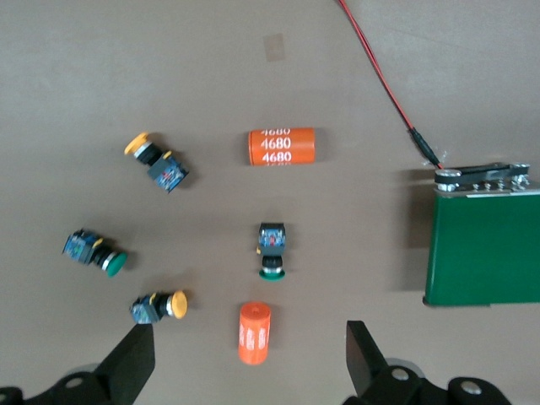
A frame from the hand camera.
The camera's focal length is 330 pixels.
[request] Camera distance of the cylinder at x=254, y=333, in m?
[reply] 0.477 m.
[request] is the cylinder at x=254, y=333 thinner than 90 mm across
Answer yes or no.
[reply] Yes.
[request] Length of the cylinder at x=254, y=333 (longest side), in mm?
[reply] 94 mm.
